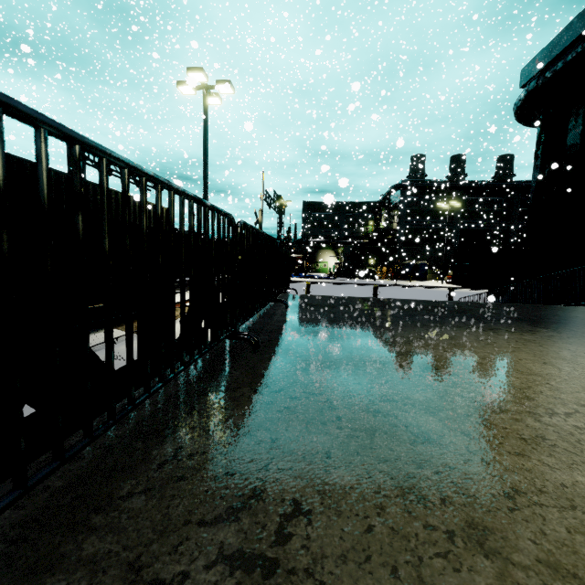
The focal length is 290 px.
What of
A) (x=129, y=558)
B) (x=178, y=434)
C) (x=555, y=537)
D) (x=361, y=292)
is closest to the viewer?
(x=129, y=558)

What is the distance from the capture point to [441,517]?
791mm

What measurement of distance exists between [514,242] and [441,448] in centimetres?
5361

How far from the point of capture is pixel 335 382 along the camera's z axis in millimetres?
1666

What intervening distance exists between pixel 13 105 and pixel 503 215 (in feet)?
178

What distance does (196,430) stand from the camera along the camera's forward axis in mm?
1153

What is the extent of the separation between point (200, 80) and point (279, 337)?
46.5 feet

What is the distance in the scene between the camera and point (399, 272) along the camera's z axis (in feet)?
149

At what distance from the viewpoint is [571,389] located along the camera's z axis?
1672 mm

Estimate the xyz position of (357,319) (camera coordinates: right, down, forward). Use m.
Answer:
(0.80, 0.33, 3.58)

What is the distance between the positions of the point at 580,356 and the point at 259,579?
2.94 metres

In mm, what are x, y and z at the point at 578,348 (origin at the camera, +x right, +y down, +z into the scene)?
(2504, 493, 2564)

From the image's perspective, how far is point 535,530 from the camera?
0.76 m

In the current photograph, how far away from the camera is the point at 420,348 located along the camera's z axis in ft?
7.88

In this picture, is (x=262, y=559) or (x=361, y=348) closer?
(x=262, y=559)

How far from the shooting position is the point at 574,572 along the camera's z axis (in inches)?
25.9

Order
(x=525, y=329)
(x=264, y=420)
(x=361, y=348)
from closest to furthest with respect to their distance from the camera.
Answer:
1. (x=264, y=420)
2. (x=361, y=348)
3. (x=525, y=329)

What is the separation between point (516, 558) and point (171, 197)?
5.04ft

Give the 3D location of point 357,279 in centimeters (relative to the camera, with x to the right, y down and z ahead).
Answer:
(988, -200, 4422)

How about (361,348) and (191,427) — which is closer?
(191,427)

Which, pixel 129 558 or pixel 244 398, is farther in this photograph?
pixel 244 398

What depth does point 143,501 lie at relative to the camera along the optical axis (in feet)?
2.67

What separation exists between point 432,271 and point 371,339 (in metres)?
47.5
